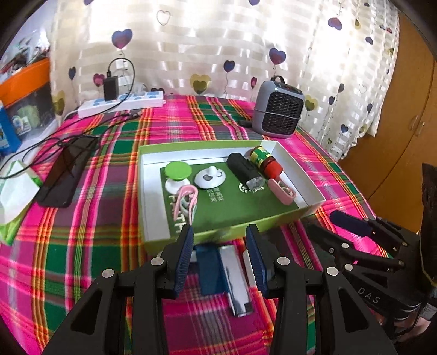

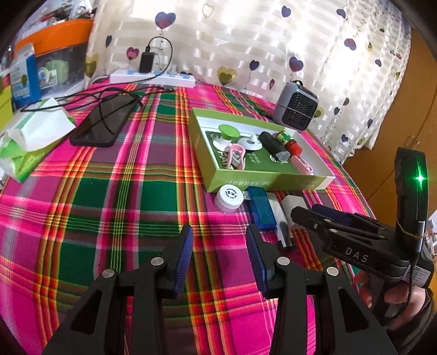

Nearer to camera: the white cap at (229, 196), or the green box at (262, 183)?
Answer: the white cap
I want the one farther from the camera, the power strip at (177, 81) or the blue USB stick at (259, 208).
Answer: the power strip
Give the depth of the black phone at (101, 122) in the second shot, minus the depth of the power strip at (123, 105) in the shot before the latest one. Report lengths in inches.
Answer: -6.2 in
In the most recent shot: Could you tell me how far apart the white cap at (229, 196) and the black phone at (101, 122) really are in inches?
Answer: 8.5 in
